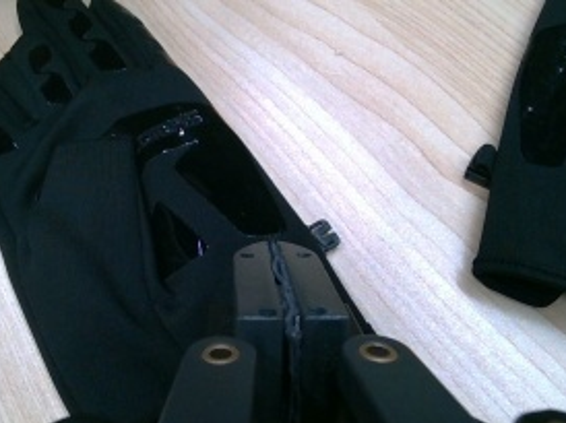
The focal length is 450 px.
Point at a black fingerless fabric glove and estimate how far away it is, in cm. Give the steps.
Position in the image: (124, 190)
Edges: (10, 273), (212, 110)
Size in pixels = √((212 - 10)² + (273 - 110)²) = 260 px
Actual size ≈ 9.6 cm
Distance from the camera = focal length × actual size / size in pixels = 450 × 9.6 / 260 = 16.6 cm
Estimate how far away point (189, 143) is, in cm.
16.7
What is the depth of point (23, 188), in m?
0.166
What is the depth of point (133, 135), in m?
0.169
